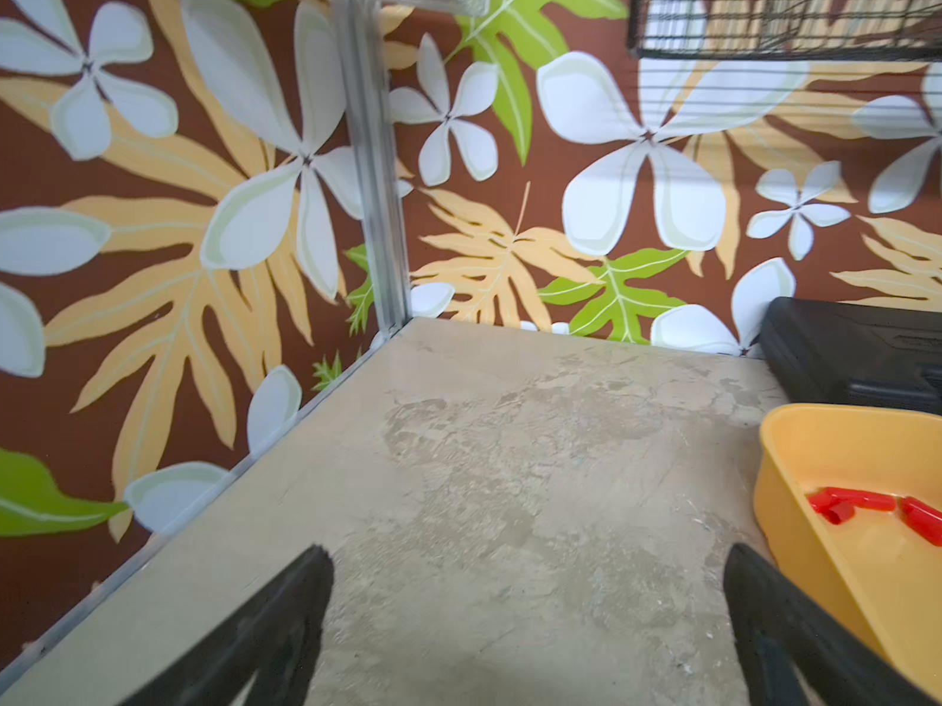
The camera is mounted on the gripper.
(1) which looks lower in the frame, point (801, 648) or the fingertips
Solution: point (801, 648)
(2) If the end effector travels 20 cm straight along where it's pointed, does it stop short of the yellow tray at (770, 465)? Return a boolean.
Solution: false
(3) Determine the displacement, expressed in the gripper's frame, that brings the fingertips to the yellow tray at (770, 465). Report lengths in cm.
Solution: right: 14.2 cm; down: 7.9 cm; forward: 11.8 cm
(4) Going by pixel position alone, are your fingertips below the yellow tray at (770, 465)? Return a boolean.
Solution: true
